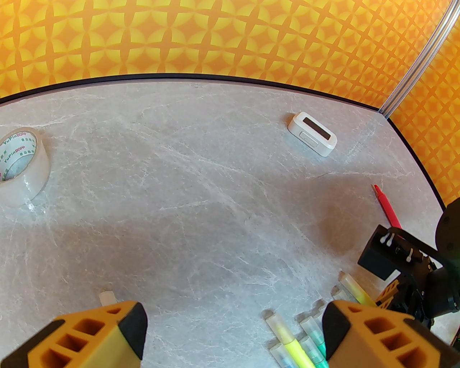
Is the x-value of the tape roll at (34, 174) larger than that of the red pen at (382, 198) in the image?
no
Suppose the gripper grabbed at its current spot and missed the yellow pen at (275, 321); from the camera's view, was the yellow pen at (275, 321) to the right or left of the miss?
right
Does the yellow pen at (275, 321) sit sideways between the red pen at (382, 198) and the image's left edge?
yes
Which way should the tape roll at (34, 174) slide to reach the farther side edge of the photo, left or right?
right
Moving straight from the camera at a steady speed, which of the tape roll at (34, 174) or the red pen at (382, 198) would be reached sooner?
the tape roll
